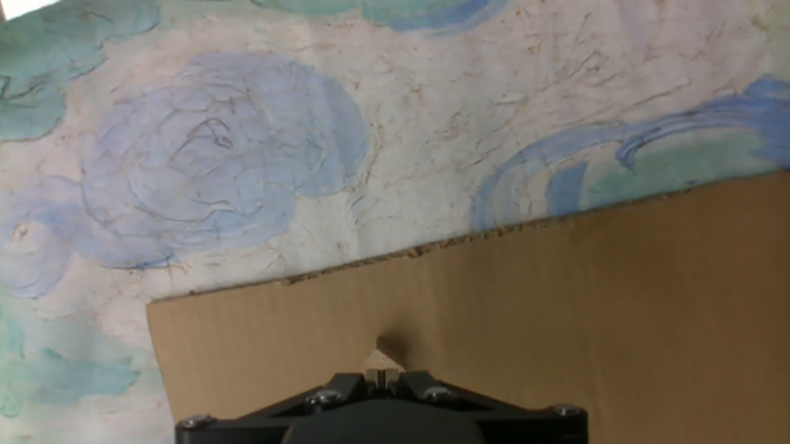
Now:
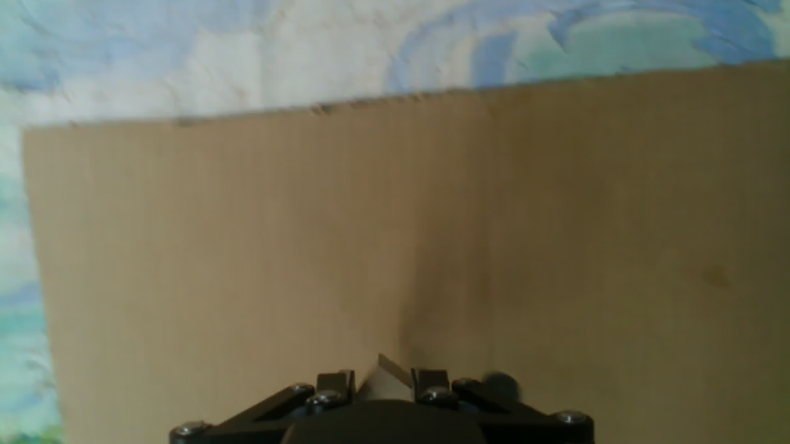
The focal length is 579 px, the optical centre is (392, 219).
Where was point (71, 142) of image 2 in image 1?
[193, 309]
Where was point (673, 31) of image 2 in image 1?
[731, 143]
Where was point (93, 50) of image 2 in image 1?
[203, 226]
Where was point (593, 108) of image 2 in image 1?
[665, 222]
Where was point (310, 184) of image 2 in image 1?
[412, 320]
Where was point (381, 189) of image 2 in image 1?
[477, 317]
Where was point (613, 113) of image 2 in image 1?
[683, 224]
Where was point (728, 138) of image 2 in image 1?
out of view
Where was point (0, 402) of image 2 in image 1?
out of view
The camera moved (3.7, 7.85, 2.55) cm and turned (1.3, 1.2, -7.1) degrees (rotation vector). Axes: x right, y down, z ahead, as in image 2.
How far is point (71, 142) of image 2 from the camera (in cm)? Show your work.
Match in image 1: (193, 309)
Lens distortion: small
With the camera's turn undone = (193, 309) rotated by (-1.3, -1.2, 7.1) degrees = (168, 297)
Disparity in y = 297 - 142 = 155 px
Pixels from centre = 297 - 219 = 78 px
Depth = (focal length · move down - pixels from centre · move ahead) / disparity = (579 · 7.85 - 78 · 2.55) / 155 = (4545.15 - 198.9) / 155 = 4346.25 / 155 = 28.0 cm
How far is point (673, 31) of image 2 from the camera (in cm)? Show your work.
Match in image 1: (731, 143)
Lens distortion: small
With the camera's turn undone = (731, 143) rotated by (-1.3, -1.2, 7.1) degrees = (720, 198)
Disparity in y = 198 - 31 = 167 px
Pixels from centre = 198 - 219 = -21 px
Depth = (focal length · move down - pixels from centre · move ahead) / disparity = (579 · 7.85 - (-21) · 2.55) / 167 = (4545.15 - (-53.55)) / 167 = 4598.7 / 167 = 27.5 cm
